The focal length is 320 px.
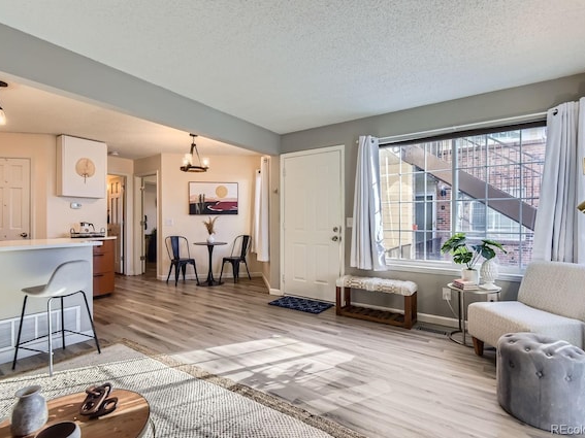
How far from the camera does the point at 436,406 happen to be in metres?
2.13

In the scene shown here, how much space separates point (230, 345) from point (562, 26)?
12.2 ft

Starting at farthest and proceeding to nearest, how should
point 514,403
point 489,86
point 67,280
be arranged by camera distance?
point 489,86, point 67,280, point 514,403

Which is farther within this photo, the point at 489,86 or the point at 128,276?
the point at 128,276

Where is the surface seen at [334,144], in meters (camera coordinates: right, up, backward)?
(0.60, 1.06, -4.59)

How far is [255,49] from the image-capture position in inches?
100

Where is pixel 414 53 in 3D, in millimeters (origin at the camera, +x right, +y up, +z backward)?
(987, 1351, -2622)

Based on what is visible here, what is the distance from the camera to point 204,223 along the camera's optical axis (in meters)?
6.65

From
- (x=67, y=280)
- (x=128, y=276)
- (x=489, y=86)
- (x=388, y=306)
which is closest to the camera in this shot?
(x=67, y=280)

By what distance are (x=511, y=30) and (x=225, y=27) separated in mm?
2041

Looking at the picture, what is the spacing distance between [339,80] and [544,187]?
217 cm

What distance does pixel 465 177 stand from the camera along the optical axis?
147 inches

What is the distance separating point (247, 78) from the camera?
3084 mm

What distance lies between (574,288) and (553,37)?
6.33 feet

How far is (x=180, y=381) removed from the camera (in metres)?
2.42

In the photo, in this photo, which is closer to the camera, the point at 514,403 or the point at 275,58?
the point at 514,403

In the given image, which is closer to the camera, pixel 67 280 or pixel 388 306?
pixel 67 280

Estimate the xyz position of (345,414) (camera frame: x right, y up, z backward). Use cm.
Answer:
(33, -124, -203)

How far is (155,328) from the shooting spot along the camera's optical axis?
3.61 meters

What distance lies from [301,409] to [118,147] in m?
5.74

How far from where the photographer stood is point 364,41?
2442 millimetres

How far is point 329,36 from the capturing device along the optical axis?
2.37 m

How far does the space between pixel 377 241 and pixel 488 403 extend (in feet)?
7.01
